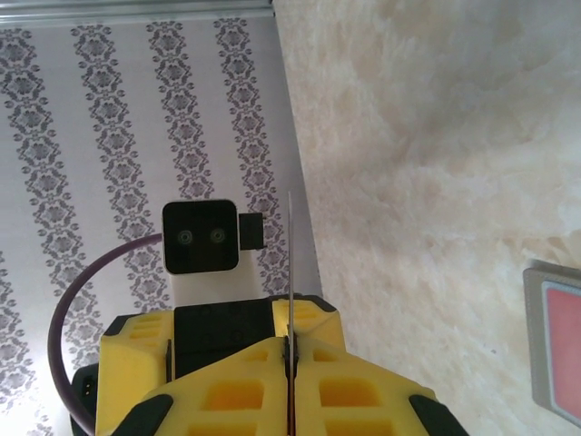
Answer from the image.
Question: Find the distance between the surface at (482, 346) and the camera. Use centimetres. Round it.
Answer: 31 centimetres

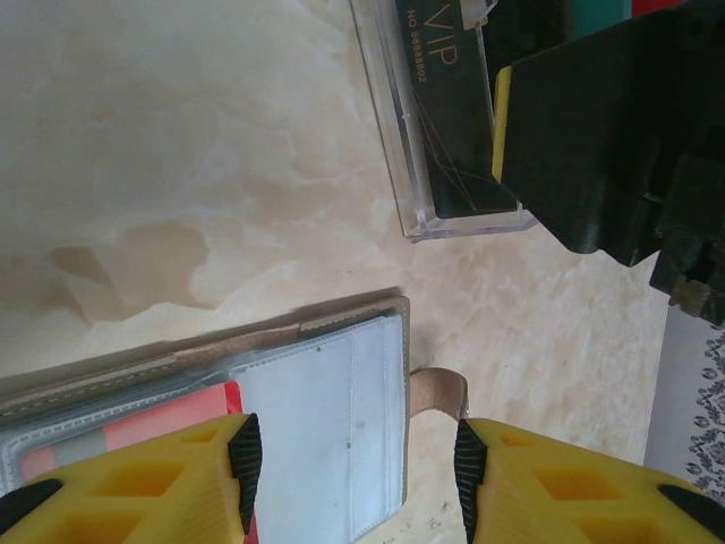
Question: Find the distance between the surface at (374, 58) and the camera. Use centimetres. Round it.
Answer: 17 centimetres

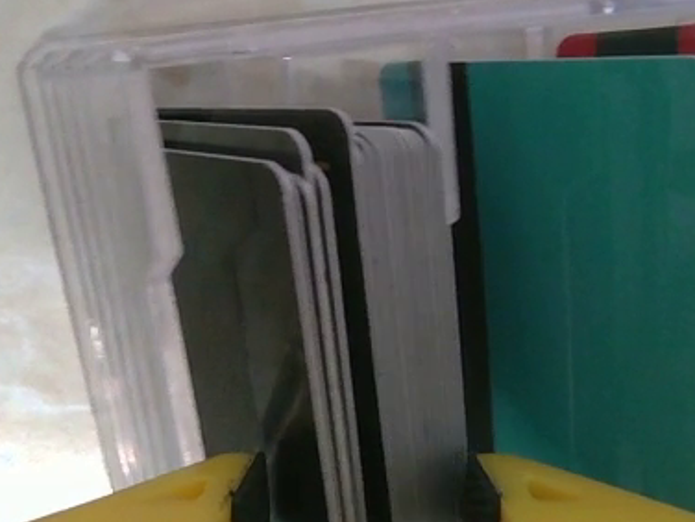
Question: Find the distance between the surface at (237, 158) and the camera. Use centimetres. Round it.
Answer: 8 centimetres

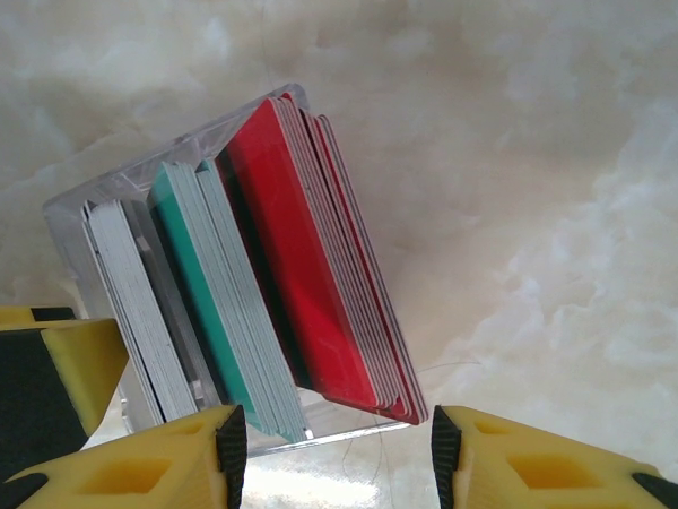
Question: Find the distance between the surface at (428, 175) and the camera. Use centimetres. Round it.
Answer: 18 centimetres

